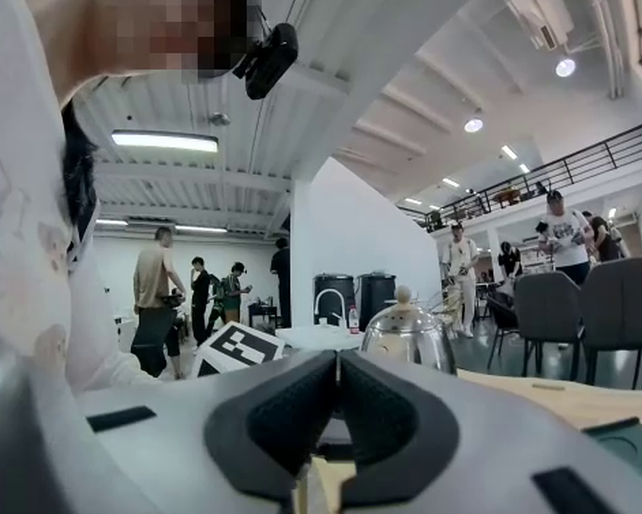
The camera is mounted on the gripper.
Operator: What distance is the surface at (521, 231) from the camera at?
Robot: In camera coordinates, the surface at (521, 231) has a depth of 15.1 ft.
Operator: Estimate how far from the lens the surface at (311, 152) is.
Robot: From where the picture was taken, the surface at (311, 152) is about 7.3 ft away.
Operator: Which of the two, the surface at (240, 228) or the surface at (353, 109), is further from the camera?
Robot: Comparing how far the surface at (240, 228) and the surface at (353, 109) are from the camera, the farther is the surface at (240, 228).
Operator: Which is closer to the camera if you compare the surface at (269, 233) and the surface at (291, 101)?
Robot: Of the surface at (291, 101) and the surface at (269, 233), the one nearer the lens is the surface at (291, 101).
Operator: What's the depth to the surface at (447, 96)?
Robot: Along the camera's viewing axis, the surface at (447, 96) is 13.2 ft out.
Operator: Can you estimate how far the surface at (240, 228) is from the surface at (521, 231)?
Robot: Taking depth into account, the surface at (521, 231) and the surface at (240, 228) are 26.3 ft apart.
